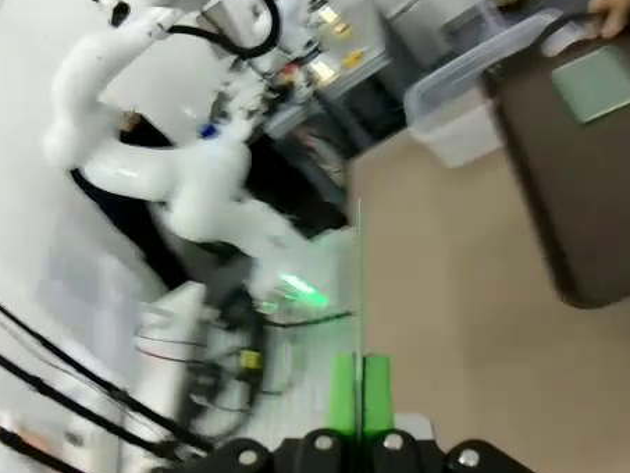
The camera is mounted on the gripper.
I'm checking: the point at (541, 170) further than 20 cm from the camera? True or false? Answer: true
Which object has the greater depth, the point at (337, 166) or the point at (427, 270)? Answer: the point at (337, 166)
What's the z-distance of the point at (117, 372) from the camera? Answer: 104.4 cm
